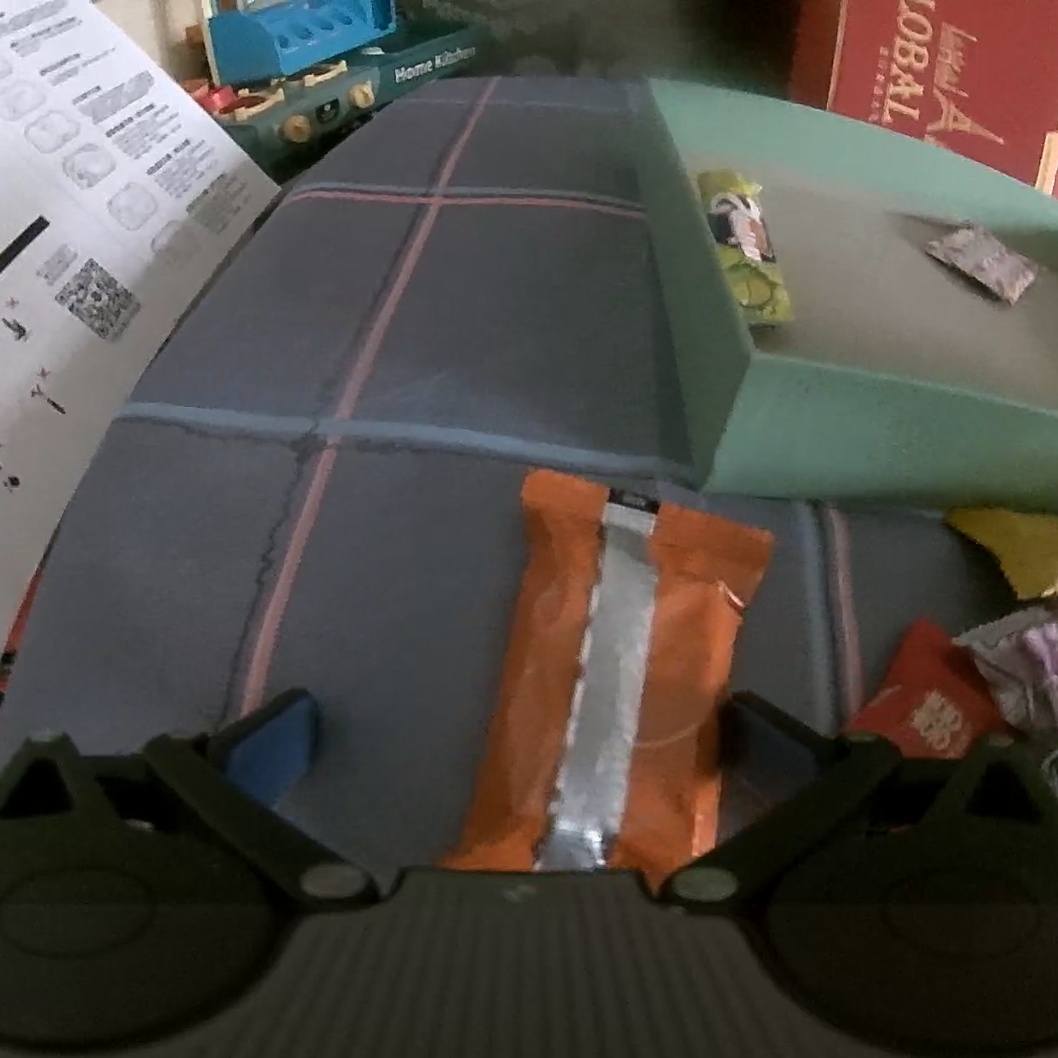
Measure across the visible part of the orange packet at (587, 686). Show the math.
Real span ≈ 4.8 cm
Endpoints: (503, 669), (716, 713)
Span in pixels = √((716 - 503)² + (713 - 669)²) = 217 px
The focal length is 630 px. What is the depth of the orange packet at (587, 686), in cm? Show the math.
Distance = focal length × real span / span in pixels = 630 × 4.8 / 217 = 13.9 cm
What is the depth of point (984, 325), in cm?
25.0
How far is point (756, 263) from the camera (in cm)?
23.3
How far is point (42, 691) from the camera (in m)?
0.15
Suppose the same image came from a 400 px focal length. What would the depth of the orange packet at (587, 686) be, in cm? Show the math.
Distance = focal length × real span / span in pixels = 400 × 4.8 / 217 = 8.8 cm
